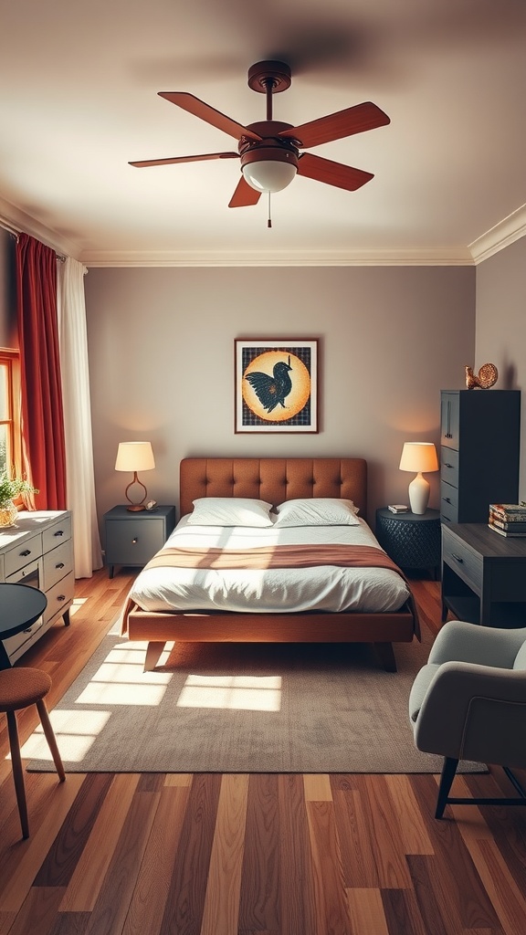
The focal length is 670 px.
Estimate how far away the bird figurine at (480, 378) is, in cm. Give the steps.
Endpoints: (464, 375), (498, 375)
True span ≈ 22.9 cm
Span in pixels = 498 - 464 = 34 px
Depth = focal length · true span / span in pixels = 670 · 22.9 / 34 = 451.3 cm
